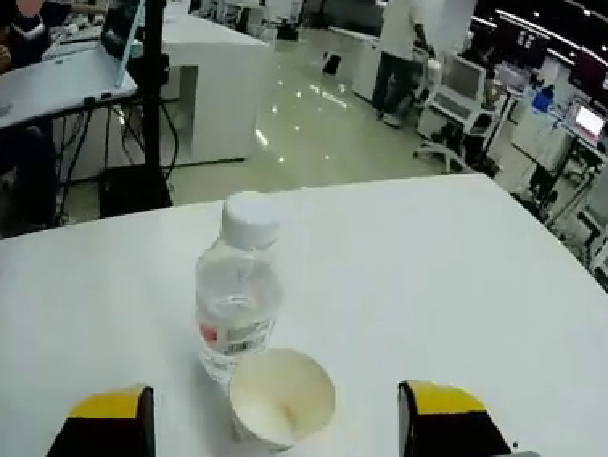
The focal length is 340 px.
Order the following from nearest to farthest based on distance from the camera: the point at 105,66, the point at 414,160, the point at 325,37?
the point at 105,66
the point at 414,160
the point at 325,37

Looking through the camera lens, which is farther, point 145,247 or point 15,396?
point 145,247

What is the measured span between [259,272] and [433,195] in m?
0.541

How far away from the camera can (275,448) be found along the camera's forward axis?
0.657 ft

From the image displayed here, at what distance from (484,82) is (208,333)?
272.4 cm

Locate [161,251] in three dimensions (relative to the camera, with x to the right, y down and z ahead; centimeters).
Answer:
(-16.8, 2.7, 37.6)

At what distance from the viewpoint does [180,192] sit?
1.704 metres

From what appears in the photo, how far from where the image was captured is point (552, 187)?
2.799 m

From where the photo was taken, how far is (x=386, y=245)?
1.597 feet

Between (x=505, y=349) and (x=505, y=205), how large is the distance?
470 millimetres

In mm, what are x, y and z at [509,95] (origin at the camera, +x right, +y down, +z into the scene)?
(2050, -1324, 2741)

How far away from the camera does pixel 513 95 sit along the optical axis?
8.872 feet

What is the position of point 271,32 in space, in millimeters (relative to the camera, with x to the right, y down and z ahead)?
(-481, -3258, 4968)

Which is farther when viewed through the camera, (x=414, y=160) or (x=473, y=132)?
(x=414, y=160)

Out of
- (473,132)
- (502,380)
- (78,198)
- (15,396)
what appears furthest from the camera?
(473,132)

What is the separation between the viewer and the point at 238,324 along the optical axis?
0.692ft

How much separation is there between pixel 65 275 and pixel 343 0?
19.268ft

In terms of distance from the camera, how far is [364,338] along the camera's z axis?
13.72 inches

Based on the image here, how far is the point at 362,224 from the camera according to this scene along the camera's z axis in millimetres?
511

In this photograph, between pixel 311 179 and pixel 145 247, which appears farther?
pixel 311 179

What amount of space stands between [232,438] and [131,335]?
137mm

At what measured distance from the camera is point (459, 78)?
231.7 centimetres

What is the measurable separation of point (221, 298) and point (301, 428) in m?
0.100
